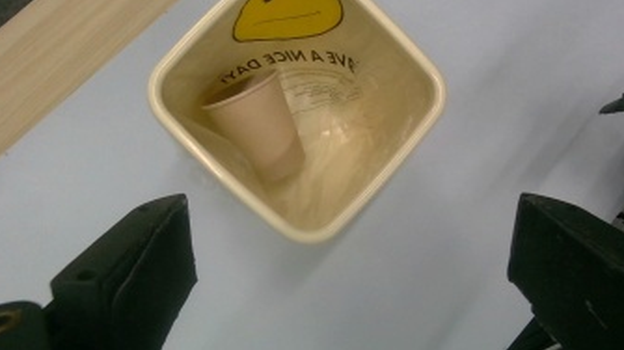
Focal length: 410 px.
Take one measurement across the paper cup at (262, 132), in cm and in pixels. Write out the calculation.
Physical size ≈ 10.2 cm
Edge pixels: (236, 82), (287, 179)
Size in the image = √((287 − 236)² + (179 − 82)²) = 110 px
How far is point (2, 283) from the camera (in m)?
0.36
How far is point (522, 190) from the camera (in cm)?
44.1
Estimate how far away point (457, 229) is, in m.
0.43
